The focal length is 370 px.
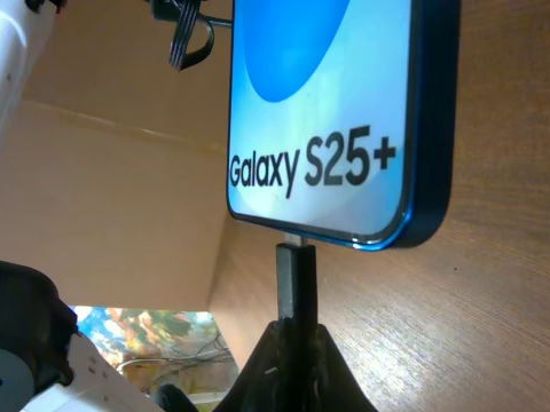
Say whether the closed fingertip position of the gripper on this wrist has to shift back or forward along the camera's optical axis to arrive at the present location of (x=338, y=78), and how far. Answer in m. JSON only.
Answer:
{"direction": "back", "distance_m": 0.021}

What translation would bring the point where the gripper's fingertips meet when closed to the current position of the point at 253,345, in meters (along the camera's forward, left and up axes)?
(0.554, 0.043, -0.207)

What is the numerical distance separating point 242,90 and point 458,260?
269 millimetres

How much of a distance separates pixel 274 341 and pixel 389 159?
46mm

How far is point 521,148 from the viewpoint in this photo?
0.268 m

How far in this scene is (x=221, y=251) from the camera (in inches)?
34.96

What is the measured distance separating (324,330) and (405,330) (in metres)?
0.297

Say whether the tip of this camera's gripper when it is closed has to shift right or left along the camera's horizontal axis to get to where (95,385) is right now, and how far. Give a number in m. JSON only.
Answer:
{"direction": "left", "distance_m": 0.138}

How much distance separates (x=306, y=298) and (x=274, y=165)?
0.034 metres

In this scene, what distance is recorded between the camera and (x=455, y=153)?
32.4 centimetres

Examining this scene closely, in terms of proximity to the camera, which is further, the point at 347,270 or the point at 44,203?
the point at 44,203

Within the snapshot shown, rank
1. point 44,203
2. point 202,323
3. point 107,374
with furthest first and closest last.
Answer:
point 202,323 → point 44,203 → point 107,374

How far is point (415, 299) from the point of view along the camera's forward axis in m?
0.341

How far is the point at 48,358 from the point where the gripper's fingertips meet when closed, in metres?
0.223

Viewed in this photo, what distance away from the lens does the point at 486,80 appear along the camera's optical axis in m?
0.305

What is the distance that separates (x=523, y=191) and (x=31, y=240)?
0.836 m

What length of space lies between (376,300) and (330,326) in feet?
0.297

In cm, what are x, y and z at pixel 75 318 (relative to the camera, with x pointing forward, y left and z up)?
(30.4, 15.6, -8.9)

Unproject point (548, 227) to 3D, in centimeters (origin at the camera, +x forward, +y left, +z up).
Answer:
(24.2, -19.0, -1.5)

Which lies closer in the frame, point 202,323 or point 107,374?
point 107,374

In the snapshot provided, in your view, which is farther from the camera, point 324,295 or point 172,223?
point 172,223

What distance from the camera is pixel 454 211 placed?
31.6 centimetres

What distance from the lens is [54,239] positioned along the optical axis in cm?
77.9

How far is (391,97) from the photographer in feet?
0.206

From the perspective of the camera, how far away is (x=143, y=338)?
1.491m

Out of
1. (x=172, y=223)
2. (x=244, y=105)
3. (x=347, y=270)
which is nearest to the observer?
(x=244, y=105)

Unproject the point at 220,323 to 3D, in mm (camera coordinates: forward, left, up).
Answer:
(821, 117, -256)
